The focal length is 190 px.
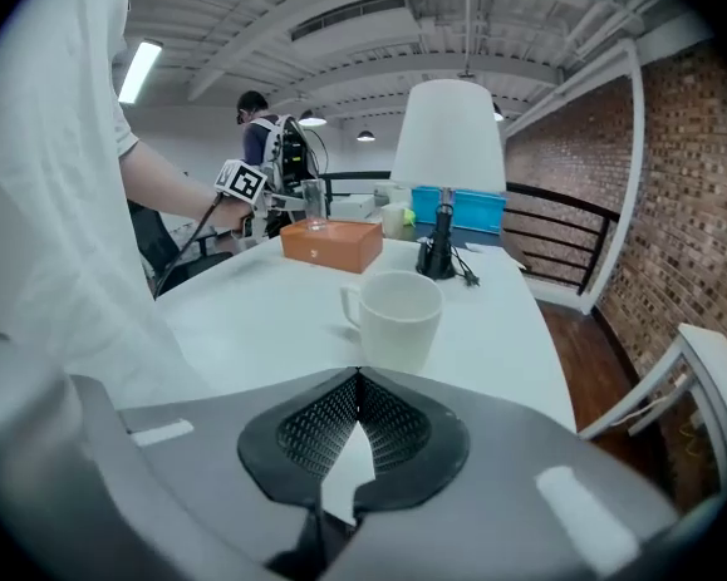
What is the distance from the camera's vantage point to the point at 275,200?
367 mm

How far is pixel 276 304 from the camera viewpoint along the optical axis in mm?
336

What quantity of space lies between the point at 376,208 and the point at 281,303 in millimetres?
808

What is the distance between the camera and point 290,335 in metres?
0.27

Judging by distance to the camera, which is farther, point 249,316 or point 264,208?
point 264,208

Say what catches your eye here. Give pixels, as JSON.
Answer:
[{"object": "white mug", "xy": [397, 315]}]

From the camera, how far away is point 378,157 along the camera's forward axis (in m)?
4.90

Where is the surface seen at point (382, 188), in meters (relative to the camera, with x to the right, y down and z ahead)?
(0.123, -0.642, 1.099)

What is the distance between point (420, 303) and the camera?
226 mm

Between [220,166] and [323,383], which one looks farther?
[220,166]

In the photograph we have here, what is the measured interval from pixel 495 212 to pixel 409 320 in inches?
30.35

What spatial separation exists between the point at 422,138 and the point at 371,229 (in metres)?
0.22

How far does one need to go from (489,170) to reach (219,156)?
4337mm

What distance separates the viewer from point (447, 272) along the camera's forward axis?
15.44 inches

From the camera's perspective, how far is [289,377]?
8.55 inches

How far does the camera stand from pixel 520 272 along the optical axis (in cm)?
41.1

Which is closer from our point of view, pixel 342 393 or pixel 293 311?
pixel 342 393

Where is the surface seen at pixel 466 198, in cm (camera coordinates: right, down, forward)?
(42.6, -36.9, 67.4)
